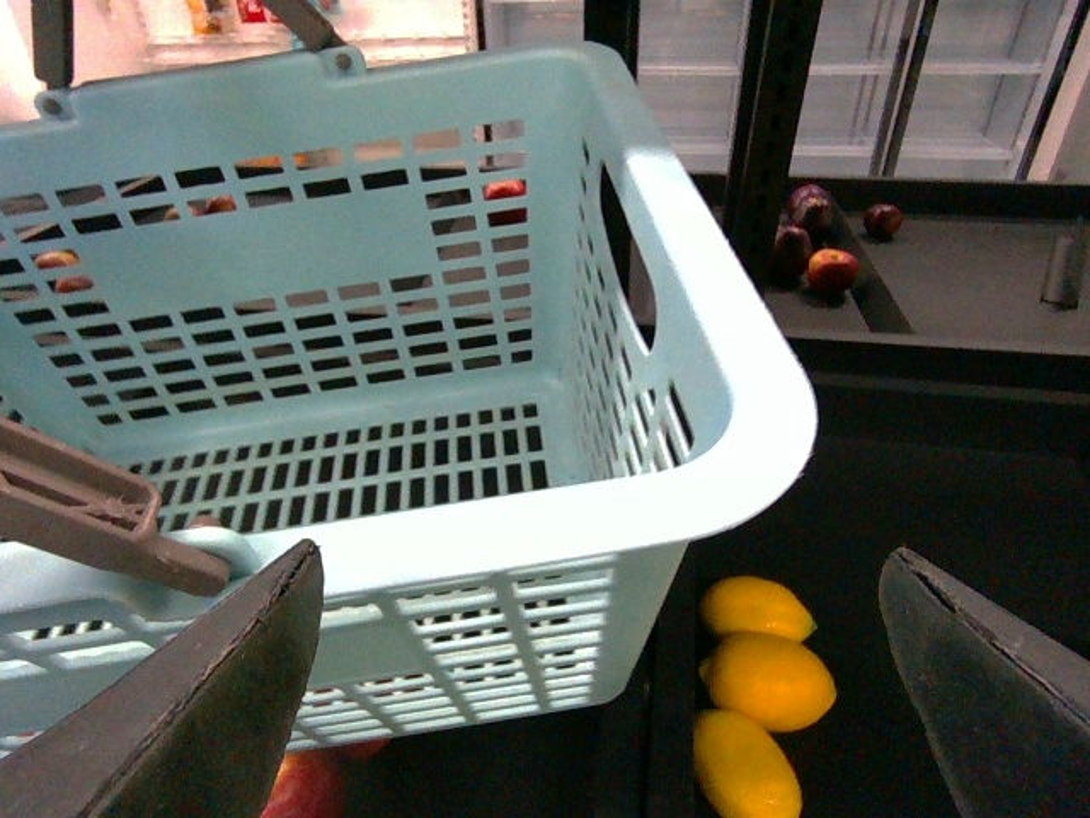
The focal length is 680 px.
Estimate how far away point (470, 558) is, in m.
0.140
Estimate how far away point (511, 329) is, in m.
0.405
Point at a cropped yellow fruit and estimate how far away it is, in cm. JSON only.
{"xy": [740, 604], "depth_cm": 54.2}
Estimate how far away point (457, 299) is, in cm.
39.6
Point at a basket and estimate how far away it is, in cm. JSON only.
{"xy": [372, 358], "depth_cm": 41.5}
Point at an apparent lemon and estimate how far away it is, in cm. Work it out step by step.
Pixel: (767, 677)
Opposite edges: (752, 717), (788, 639)
Span in the image = sqrt((788 - 752)**2 + (717 - 639)**2) = 86 px
Physical span ~ 6.4 cm
Distance from the camera = focal length * physical span / span in the image = 680 * 6.4 / 86 = 50.6 cm
